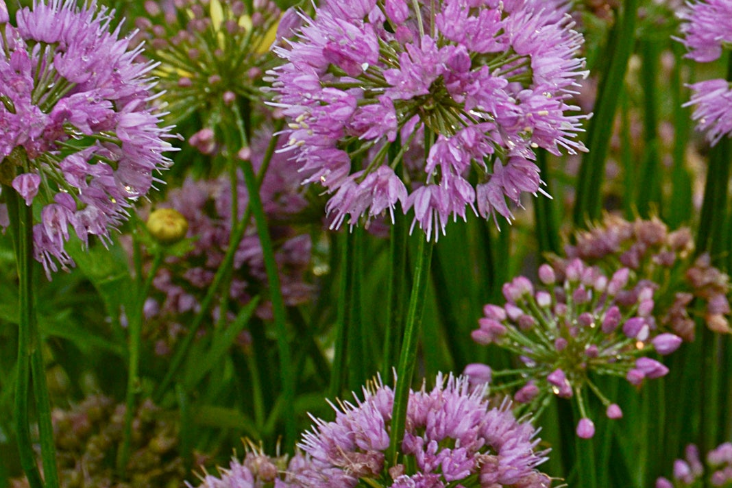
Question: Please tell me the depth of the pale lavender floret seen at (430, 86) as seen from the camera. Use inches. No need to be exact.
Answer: 12in.

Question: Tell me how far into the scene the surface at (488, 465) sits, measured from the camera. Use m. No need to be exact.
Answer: 0.31m.

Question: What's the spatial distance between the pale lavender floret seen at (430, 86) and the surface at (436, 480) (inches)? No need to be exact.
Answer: 3in.

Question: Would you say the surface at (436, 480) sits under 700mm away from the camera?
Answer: Yep.

